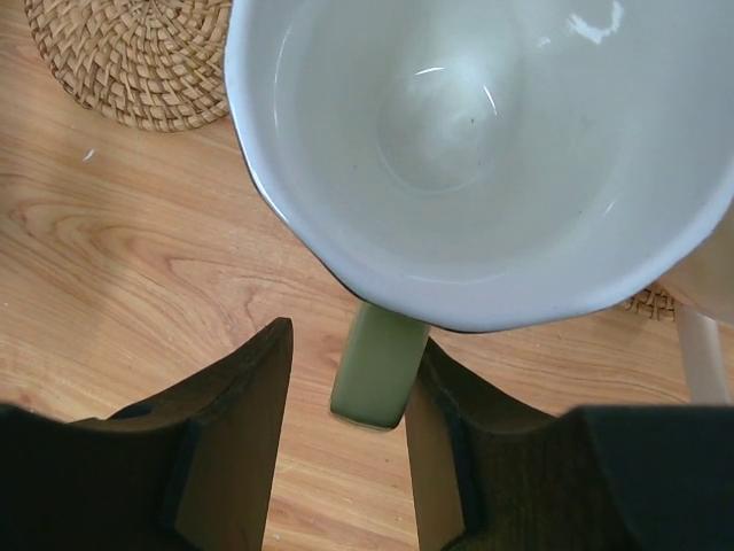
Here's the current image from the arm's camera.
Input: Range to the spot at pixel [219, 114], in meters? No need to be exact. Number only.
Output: 0.18
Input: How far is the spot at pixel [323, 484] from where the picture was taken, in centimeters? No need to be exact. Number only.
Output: 22
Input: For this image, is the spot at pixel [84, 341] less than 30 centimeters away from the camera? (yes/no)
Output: Yes.
